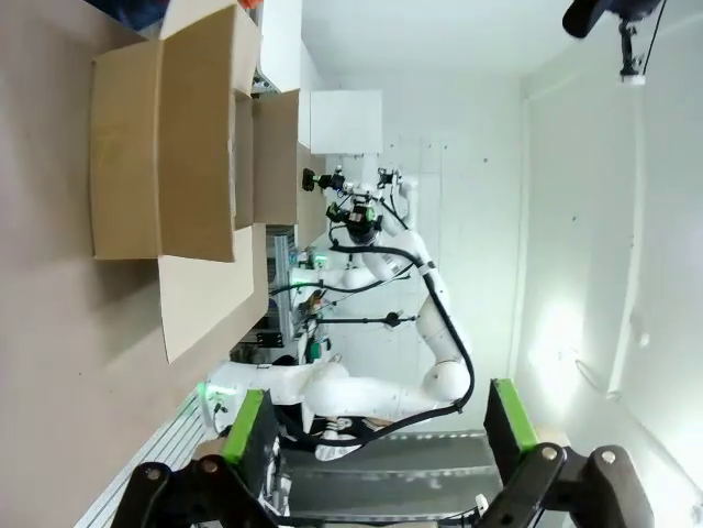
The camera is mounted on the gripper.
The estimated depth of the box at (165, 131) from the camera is 37.1 centimetres.
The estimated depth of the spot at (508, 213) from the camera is 323.6 centimetres.
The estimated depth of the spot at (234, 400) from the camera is 100.9 centimetres.
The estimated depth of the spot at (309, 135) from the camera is 226.9 centimetres.
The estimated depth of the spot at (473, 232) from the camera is 330.8 centimetres.
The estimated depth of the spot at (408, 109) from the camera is 313.1 centimetres.
